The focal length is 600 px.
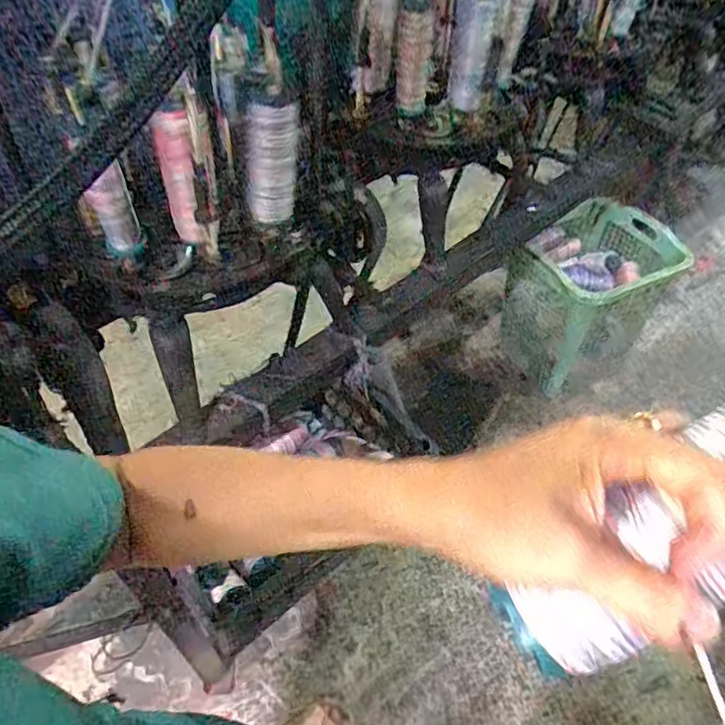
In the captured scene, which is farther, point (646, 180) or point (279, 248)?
point (646, 180)

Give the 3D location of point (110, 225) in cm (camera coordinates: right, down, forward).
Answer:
(-26.9, -14.6, 63.1)

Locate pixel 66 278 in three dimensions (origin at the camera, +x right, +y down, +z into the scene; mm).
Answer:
(-335, -94, 668)

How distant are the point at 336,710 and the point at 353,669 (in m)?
0.087

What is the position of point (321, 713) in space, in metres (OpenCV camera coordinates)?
(-0.072, 0.619, 1.022)

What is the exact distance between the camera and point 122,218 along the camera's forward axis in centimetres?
62.5

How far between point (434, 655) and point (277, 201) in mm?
947

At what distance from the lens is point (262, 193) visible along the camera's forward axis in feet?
2.201

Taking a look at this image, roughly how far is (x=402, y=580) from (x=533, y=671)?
307 mm

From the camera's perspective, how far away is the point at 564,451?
219 mm

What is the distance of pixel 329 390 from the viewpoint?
0.867 meters

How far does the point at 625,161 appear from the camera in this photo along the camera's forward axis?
1507 mm

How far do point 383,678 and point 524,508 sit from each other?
3.530 feet

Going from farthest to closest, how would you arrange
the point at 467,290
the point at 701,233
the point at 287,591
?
the point at 701,233 > the point at 467,290 > the point at 287,591

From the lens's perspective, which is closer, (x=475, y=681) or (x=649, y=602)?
(x=649, y=602)

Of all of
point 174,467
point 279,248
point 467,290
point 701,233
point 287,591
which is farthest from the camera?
point 701,233

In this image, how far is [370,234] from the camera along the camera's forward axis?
34.08 inches

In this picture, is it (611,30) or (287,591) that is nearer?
(287,591)

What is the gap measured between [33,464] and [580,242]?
1.499 meters

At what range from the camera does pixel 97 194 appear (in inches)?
22.82

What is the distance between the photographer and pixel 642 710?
3.561ft

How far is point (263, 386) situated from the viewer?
0.834 meters

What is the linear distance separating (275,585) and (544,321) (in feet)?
3.050
